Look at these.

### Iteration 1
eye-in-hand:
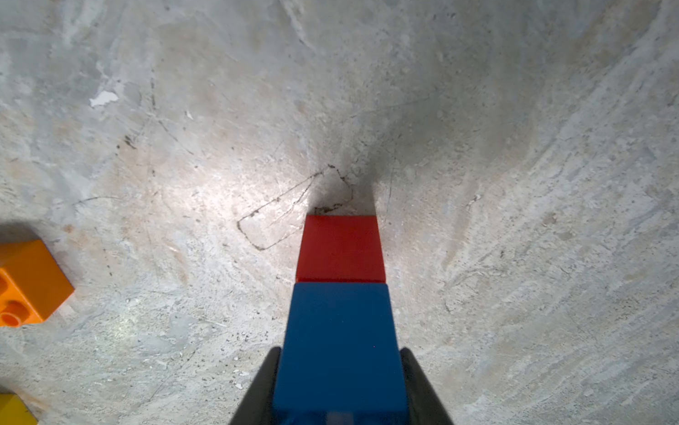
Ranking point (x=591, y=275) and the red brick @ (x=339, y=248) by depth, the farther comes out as point (x=591, y=275).

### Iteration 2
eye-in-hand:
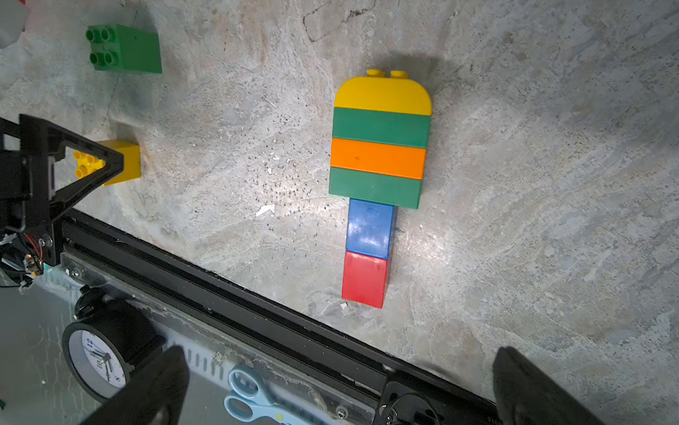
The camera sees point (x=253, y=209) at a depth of 28.5 cm.
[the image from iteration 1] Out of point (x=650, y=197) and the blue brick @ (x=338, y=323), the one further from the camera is point (x=650, y=197).
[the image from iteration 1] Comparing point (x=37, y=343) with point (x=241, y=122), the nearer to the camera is point (x=241, y=122).
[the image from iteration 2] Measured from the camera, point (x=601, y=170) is 19.6 cm away.
